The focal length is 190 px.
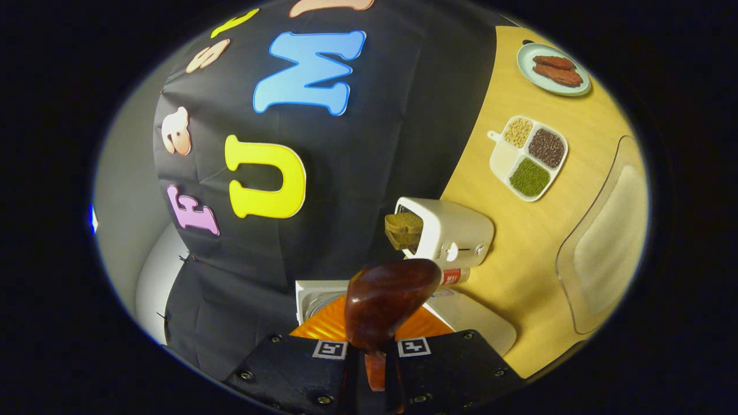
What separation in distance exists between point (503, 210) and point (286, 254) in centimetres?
80.9

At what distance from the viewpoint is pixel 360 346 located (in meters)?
0.068

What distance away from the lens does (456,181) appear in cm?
49.0

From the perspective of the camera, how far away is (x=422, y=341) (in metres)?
0.062

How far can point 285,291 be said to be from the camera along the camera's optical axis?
840 mm

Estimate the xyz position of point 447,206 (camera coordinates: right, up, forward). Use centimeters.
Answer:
(18.2, 0.4, 40.8)

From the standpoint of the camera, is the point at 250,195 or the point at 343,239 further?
the point at 343,239

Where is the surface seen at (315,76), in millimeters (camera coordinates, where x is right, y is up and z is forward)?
(-152, 421, 390)

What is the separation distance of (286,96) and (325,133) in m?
0.185

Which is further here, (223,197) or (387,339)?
(223,197)

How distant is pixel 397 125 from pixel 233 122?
0.532 m

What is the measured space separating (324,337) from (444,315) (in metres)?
0.256

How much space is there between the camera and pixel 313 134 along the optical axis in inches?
19.54

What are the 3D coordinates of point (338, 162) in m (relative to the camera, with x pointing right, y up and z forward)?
(-0.093, 0.158, 0.553)

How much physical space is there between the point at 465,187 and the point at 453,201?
0.063 m

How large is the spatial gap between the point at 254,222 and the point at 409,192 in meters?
0.614

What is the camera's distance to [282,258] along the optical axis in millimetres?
760

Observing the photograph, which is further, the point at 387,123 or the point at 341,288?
the point at 387,123

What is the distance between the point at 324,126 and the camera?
486 millimetres

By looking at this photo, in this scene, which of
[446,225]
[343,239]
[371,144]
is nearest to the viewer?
[446,225]

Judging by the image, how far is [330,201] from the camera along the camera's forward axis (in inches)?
24.83

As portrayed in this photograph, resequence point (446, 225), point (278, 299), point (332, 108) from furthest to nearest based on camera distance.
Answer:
1. point (278, 299)
2. point (332, 108)
3. point (446, 225)

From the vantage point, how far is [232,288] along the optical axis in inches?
31.06
